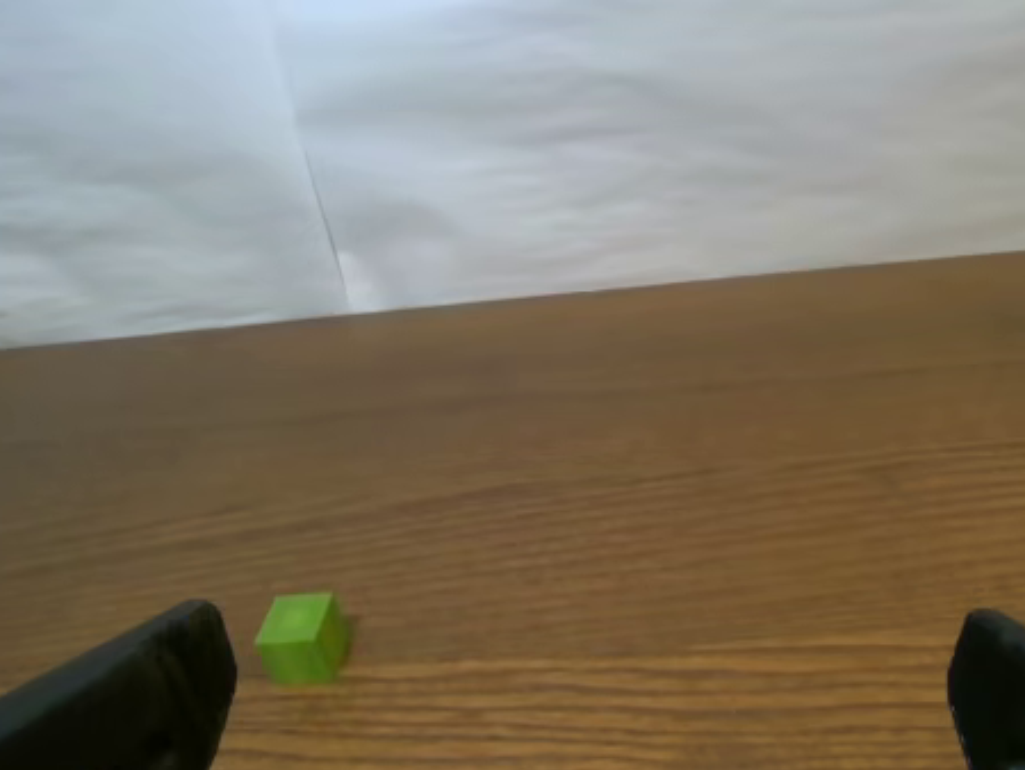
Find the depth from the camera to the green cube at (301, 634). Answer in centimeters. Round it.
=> 32 cm
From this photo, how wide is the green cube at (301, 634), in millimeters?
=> 40 mm
